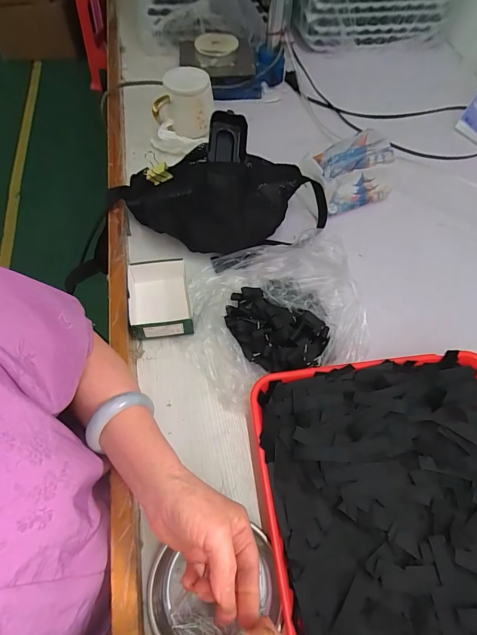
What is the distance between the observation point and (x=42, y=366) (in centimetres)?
29.6

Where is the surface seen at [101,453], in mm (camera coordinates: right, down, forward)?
(-138, 138, 325)

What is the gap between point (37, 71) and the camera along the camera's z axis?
2.096m

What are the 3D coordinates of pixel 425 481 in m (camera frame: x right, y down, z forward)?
(0.194, 0.174, 0.348)

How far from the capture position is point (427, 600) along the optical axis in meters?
0.297

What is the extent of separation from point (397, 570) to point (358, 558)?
0.116 ft

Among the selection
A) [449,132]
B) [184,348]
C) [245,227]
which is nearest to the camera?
[184,348]

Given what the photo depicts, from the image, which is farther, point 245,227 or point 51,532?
point 245,227

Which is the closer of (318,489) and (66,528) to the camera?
(66,528)

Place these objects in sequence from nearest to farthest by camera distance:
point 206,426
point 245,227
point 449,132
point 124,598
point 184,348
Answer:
point 124,598
point 206,426
point 184,348
point 245,227
point 449,132

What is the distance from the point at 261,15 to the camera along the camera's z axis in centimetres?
76.8

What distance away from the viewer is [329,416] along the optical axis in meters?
0.391

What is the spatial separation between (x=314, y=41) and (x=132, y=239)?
652mm

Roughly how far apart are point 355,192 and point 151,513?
559mm

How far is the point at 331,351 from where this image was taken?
1.405ft

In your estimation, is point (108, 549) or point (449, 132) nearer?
point (108, 549)

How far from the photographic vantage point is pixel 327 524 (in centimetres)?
33.3

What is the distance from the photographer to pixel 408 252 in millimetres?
550

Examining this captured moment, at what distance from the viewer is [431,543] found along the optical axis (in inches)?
12.48

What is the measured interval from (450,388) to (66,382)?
43.6 centimetres

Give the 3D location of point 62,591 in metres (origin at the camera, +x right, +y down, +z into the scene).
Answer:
(-0.145, 0.226, 0.255)

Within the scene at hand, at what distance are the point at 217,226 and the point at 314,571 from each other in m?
0.438

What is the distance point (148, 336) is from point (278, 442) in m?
0.210
